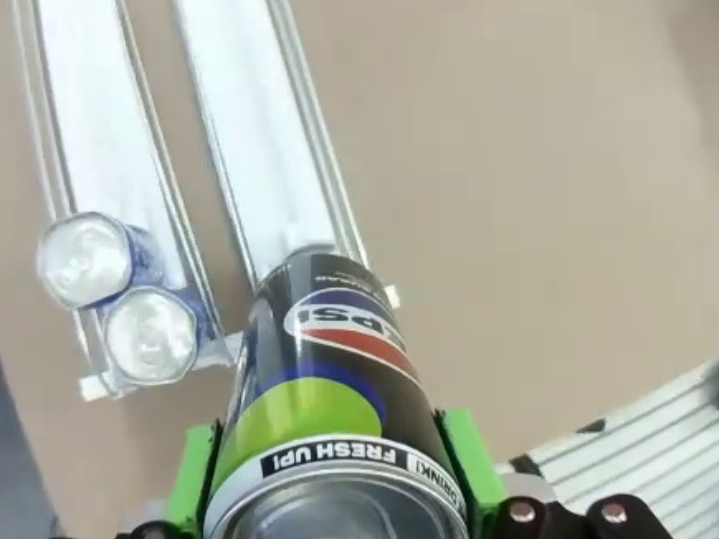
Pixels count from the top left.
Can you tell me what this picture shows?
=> A gripper with green pads holds a dark Pepsi can above a tan surface, near two long, clear-sided tracks, one of which holds two blue and silver cans.
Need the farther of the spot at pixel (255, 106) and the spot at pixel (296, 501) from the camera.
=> spot at pixel (255, 106)
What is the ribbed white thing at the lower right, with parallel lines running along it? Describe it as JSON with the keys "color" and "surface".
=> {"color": "white", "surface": "ribbed"}
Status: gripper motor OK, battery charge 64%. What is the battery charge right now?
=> The battery charge is 64%.
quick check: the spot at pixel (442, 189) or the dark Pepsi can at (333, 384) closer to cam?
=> dark Pepsi can at (333, 384)
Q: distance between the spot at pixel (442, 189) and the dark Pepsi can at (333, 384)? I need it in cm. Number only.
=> 36.3
